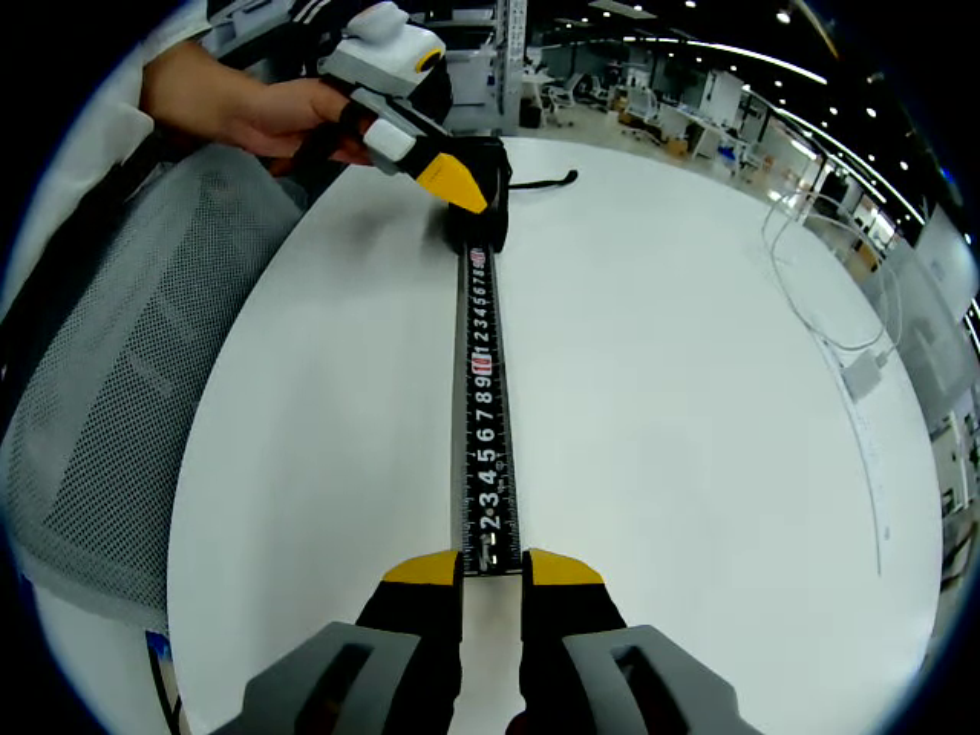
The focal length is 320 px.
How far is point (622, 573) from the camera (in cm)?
12.8
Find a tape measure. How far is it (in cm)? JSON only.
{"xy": [487, 524], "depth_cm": 11.9}
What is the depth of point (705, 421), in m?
0.171
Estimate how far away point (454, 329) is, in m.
0.196
